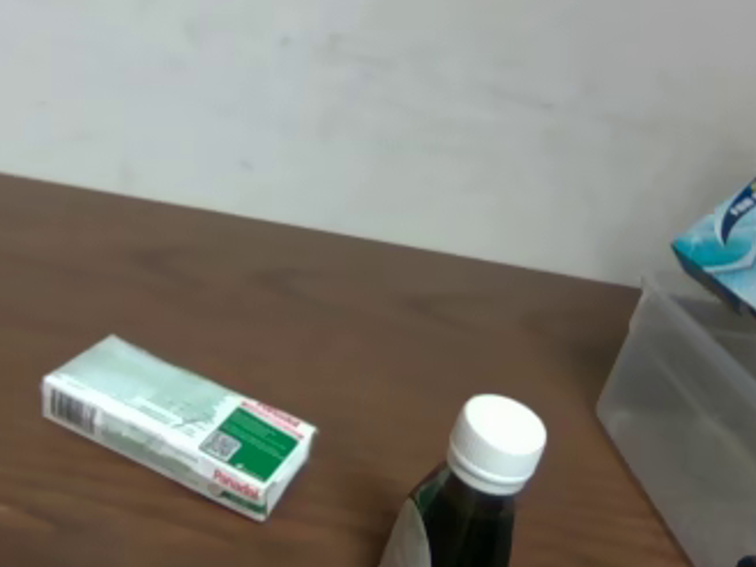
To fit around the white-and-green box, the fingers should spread five centimetres.
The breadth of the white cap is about three centimetres.
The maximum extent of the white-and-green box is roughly twelve centimetres.
